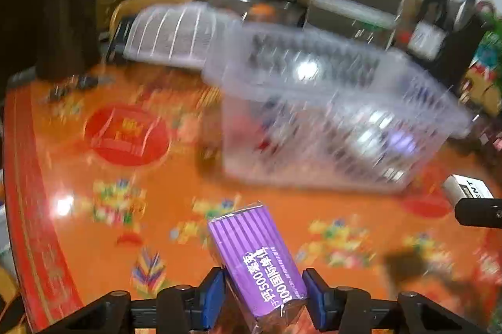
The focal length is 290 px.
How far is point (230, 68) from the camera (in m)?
0.209
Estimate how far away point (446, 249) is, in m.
0.303
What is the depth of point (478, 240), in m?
0.325
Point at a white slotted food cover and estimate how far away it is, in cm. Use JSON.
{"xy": [172, 35], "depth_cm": 36.8}
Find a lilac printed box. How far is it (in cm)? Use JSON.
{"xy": [262, 269], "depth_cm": 13.5}
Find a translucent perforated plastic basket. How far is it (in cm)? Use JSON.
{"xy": [318, 109], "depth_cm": 23.7}
